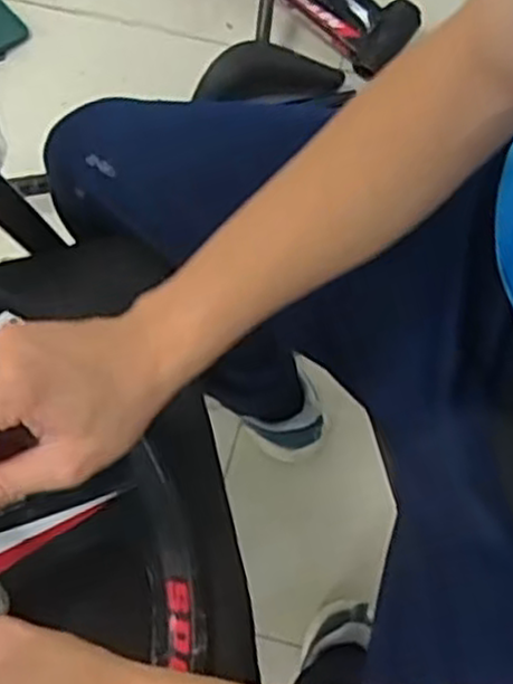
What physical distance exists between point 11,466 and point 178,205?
0.243 meters

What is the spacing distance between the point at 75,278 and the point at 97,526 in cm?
18.2

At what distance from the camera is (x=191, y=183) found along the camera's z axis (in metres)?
0.565

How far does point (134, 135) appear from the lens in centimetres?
57.9

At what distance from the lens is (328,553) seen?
974 millimetres

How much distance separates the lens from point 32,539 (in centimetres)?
47.5

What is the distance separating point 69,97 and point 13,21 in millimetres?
163

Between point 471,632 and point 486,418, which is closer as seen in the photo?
point 471,632

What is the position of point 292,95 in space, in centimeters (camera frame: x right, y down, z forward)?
(5.2, -36.1, 115.1)

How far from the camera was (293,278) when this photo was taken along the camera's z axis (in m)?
0.416

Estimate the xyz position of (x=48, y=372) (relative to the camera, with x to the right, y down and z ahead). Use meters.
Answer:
(-0.095, 0.013, 0.371)

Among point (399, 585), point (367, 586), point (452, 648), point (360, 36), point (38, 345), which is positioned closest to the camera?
point (38, 345)

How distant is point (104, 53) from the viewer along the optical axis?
1.239m

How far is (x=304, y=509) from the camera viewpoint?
997 millimetres

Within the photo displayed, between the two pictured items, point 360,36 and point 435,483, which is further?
point 360,36

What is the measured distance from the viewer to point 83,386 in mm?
380

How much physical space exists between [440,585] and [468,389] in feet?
0.401

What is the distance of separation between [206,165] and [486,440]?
0.868 ft

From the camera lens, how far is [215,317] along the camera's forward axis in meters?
0.410

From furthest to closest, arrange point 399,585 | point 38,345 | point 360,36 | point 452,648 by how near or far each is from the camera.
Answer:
point 360,36 → point 399,585 → point 452,648 → point 38,345

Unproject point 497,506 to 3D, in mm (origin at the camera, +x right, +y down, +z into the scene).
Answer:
(145, 98, 490)

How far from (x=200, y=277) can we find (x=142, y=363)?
0.185 feet
